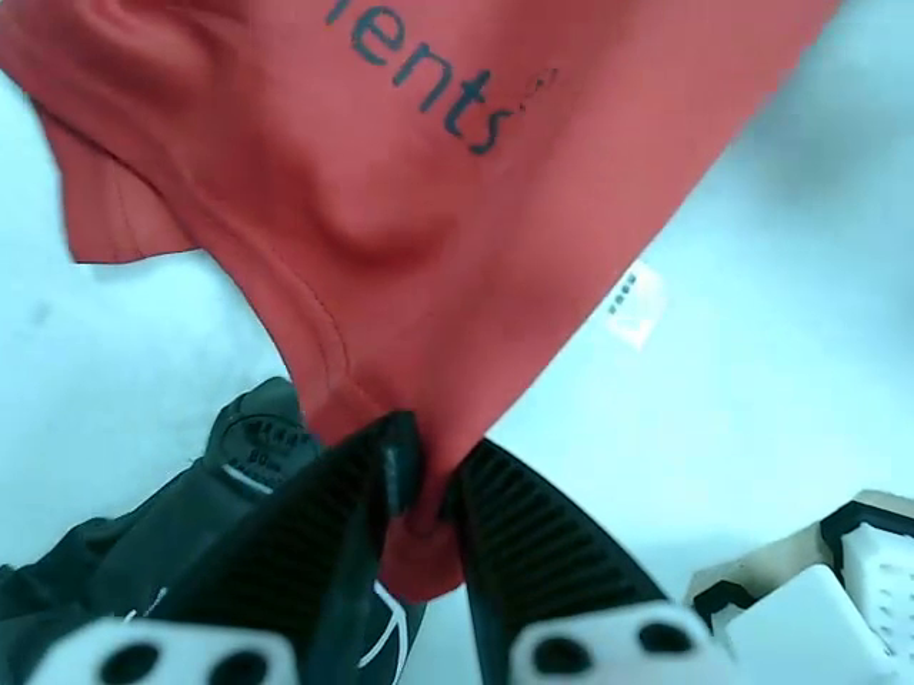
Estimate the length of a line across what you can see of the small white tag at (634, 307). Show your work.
True span ≈ 2.3 cm
Opposite edges: (616, 335), (657, 275)
Apparent span = √((657 - 616)² + (335 - 275)²) = 73 px
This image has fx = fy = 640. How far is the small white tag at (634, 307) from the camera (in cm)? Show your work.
Depth = focal length × true span / apparent span = 640 × 2.3 / 73 = 20.2 cm
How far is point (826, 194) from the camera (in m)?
0.191
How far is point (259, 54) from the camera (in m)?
0.179
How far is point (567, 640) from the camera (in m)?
0.076
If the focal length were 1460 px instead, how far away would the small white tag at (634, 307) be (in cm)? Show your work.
Depth = focal length × true span / apparent span = 1460 × 2.3 / 73 = 46.0 cm
